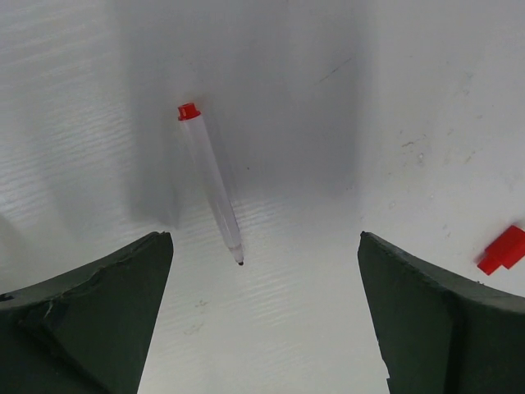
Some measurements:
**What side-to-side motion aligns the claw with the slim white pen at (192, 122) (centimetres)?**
3.1 cm to the left.

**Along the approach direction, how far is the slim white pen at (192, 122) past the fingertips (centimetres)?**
~3.2 cm.

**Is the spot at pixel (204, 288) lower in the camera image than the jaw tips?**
Yes.

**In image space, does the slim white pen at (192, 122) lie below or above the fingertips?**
Above.

